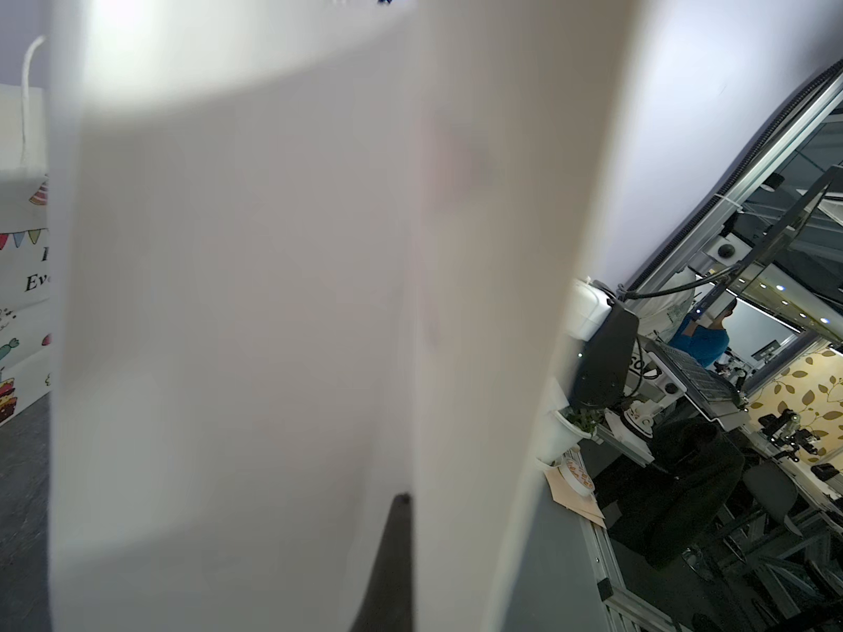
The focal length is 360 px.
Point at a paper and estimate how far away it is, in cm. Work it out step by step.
Position in the image: (563, 495)
Edges: (545, 476), (603, 521)
Size in the image = √((603 − 545)² + (521 − 476)²) = 73 px
Real size ≈ 16.7 cm
Distance from the camera = focal length × real size ÷ size in the image = 360 × 16.7 ÷ 73 = 82.4 cm
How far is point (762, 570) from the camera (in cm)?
218.0
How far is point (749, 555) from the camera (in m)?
2.270
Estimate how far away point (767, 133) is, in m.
0.569
